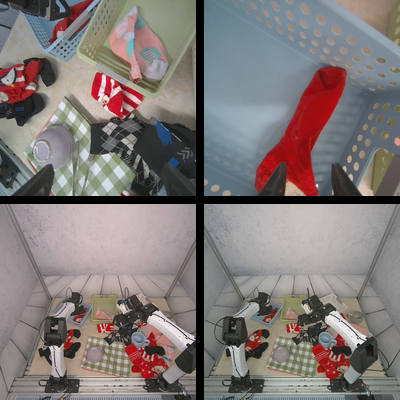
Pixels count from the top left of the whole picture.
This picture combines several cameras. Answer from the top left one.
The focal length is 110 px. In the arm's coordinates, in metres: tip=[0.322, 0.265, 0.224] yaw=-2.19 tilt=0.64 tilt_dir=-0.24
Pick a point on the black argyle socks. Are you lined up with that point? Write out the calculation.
Black argyle socks: pixel (117, 134)
Where the gripper would land if lowered vertically: (129, 135)
Gap right in the picture ≈ -0.026 m
Gap up in the picture ≈ 0.001 m
Picture right, in the arm's axes = (cos(yaw), sin(yaw)) = (cos(-2.19), sin(-2.19)) = (-0.580, -0.814)
Picture up, in the arm's axes = (-sin(yaw), cos(yaw)) = (0.814, -0.580)
Move = gap right × picture right + gap up × picture up = -0.026 × (-0.580, -0.814) + 0.001 × (0.814, -0.580) = (0.016, 0.021) m
New position = tip + move = (0.322, 0.265) + (0.016, 0.021) = (0.338, 0.286) m
Length of the move = √(0.016² + 0.021²) = 0.026 m
Lined up (within 0.02 m)? 0.026 ≥ 0.02, so no
